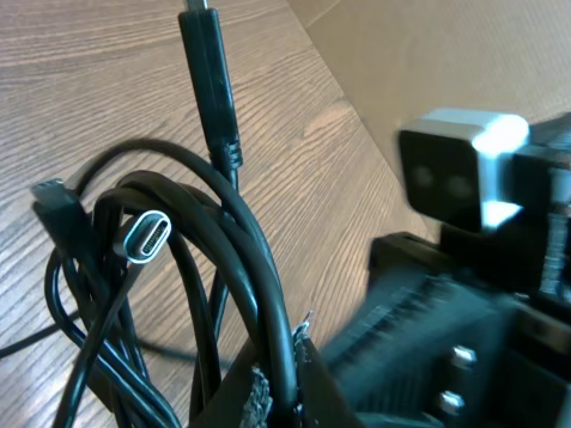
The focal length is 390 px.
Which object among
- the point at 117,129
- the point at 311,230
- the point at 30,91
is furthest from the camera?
the point at 311,230

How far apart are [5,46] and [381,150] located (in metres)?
0.71

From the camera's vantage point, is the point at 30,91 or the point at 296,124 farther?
the point at 296,124

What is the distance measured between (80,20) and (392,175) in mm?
670

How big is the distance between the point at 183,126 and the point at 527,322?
1.314 feet

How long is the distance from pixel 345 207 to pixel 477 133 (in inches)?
21.21

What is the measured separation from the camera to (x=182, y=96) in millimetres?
470

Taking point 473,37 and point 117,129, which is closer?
point 117,129

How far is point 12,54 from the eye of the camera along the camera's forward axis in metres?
0.33

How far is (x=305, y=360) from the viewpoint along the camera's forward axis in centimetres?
7.6

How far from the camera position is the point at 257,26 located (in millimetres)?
664

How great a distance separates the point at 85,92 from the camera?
37.3 centimetres

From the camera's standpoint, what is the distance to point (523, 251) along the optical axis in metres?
0.15

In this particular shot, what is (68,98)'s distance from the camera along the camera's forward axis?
1.175 feet

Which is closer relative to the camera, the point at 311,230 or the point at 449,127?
the point at 449,127

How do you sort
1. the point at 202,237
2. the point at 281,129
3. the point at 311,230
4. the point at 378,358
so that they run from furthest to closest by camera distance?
the point at 281,129 > the point at 311,230 > the point at 378,358 > the point at 202,237

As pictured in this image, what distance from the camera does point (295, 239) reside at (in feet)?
1.75

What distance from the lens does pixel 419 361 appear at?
0.14 meters

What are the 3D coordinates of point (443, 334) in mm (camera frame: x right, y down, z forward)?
(56, 43, 137)

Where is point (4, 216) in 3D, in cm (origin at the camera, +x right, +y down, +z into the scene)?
(-20.8, 0.2, 28.6)

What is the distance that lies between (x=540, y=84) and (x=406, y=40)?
0.25 metres

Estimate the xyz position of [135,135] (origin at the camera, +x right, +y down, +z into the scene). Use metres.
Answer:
(-0.153, -0.080, 0.398)

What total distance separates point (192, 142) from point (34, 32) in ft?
0.58
